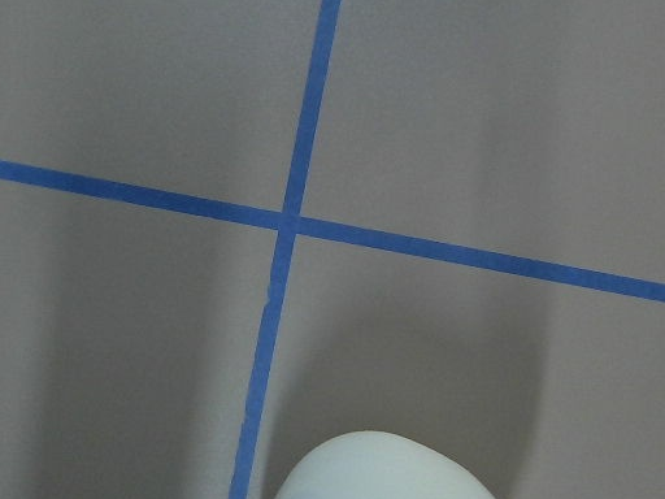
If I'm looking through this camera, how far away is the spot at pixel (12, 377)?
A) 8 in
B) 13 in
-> B
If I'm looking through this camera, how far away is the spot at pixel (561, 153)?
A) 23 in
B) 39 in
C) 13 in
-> C
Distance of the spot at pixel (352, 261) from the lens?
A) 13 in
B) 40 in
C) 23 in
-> A
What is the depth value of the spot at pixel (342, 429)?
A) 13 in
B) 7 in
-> A
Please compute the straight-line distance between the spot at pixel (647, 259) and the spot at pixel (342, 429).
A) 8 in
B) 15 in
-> A
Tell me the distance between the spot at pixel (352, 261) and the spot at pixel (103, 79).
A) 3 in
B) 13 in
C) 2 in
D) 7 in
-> D
